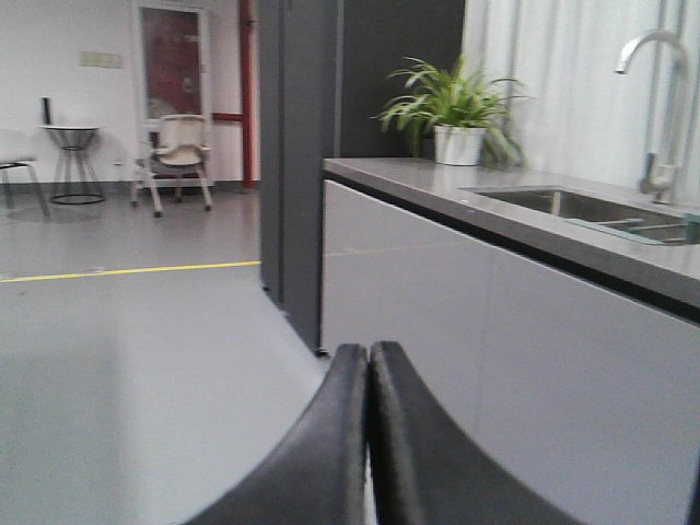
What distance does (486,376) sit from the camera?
116.4cm

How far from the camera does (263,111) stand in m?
2.622

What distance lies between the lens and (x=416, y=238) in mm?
1398

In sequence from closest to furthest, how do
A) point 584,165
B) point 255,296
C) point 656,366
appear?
point 656,366 → point 584,165 → point 255,296

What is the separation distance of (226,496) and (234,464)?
162.3 centimetres

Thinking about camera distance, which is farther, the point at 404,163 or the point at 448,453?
the point at 404,163

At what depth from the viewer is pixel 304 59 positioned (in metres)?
2.077

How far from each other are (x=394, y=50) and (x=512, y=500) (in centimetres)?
208.7

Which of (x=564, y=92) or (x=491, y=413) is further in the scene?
(x=564, y=92)

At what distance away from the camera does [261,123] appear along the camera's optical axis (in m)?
2.648

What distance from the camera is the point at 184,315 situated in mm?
2570

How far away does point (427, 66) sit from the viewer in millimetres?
1964

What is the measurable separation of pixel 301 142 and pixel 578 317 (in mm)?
1476

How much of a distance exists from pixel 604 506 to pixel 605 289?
36.1 centimetres

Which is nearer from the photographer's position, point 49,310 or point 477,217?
point 477,217

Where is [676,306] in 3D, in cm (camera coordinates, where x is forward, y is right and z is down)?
(77.5, 48.5, 9.6)

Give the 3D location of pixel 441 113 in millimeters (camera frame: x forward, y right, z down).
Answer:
(1865, 362, -436)

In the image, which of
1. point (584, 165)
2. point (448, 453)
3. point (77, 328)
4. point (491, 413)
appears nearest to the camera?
point (448, 453)

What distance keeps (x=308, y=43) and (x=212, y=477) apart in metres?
1.508

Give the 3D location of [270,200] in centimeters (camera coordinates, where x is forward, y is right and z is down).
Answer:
(264.7, -32.2, -19.1)

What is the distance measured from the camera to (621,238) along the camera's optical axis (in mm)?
938

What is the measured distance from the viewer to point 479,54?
209.1 centimetres

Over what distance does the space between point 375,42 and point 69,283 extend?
2089 millimetres
